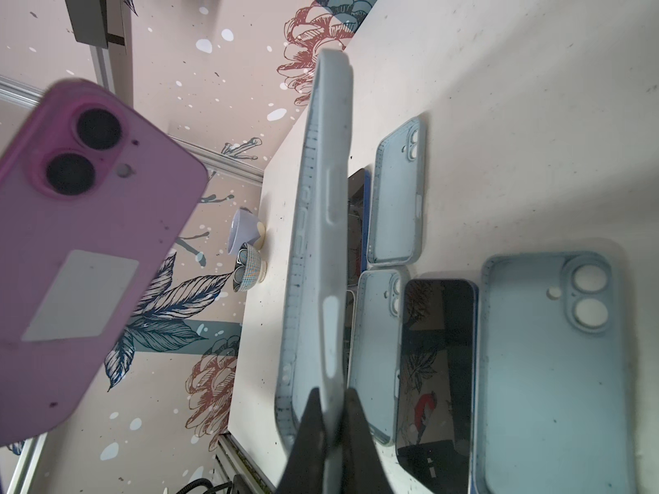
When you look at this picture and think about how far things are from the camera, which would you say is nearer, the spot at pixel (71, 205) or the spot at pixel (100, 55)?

Looks like the spot at pixel (71, 205).

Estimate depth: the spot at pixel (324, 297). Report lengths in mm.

Close to 84 mm.

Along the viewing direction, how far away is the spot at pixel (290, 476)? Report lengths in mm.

Somewhere near 61 mm.

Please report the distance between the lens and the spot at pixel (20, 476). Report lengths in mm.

That's 551 mm.

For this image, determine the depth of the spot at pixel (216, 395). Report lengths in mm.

The spot at pixel (216, 395) sits about 766 mm away.

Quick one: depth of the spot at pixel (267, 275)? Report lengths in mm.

I'd say 662 mm.

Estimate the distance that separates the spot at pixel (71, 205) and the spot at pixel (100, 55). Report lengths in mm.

roughly 670 mm

